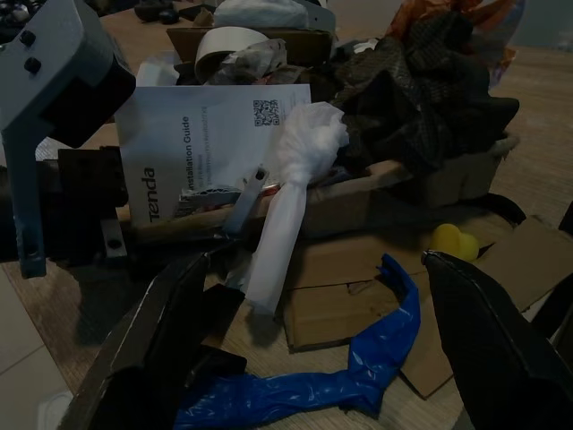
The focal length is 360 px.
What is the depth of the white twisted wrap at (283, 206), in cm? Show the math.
Actual size: about 13.1 cm
Opposite edges: (245, 296), (328, 104)
Size in the image = sqrt((328 - 245)^2 + (296 - 104)^2) = 209 px
Depth = focal length * actual size / size in the image = 360 * 13.1 / 209 = 22.6 cm
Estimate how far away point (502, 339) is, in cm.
7.0
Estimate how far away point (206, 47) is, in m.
0.32
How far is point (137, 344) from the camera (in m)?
0.07
